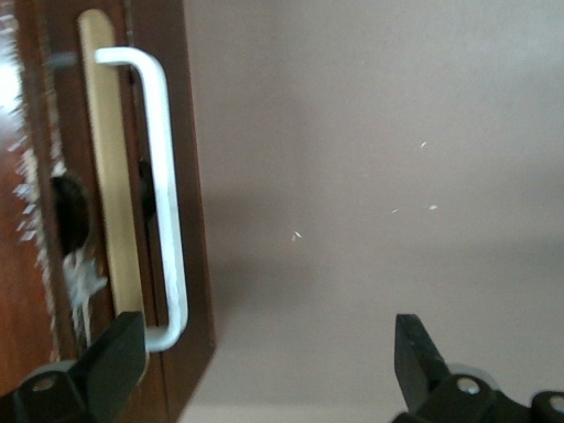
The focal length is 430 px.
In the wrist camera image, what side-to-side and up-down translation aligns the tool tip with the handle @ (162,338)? left: 2.5 in, then down: 1.3 in
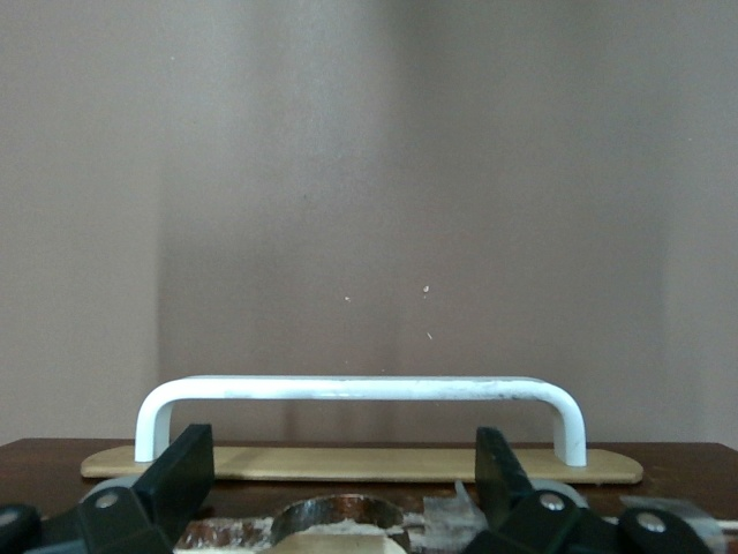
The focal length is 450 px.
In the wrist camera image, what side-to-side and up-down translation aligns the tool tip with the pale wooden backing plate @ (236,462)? left: 1.6 in, then down: 0.2 in
